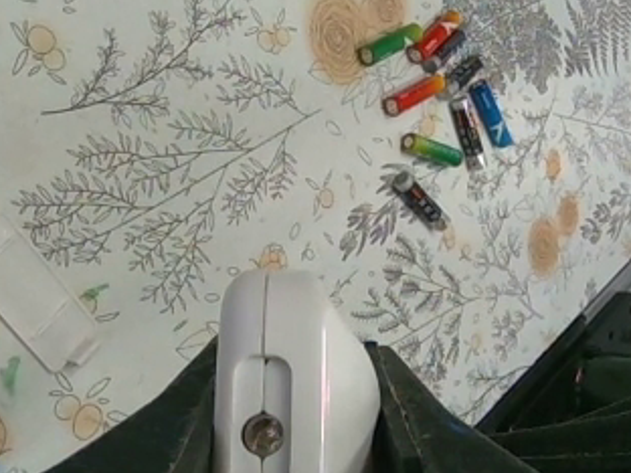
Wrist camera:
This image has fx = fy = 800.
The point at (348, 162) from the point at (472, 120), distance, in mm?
I'd say 103 mm.
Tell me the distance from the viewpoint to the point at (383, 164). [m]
Approximately 0.40 m.
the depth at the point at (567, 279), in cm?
It's 54 cm away.
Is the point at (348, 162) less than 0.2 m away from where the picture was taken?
no
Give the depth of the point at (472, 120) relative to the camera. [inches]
18 in.
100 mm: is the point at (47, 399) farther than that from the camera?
yes
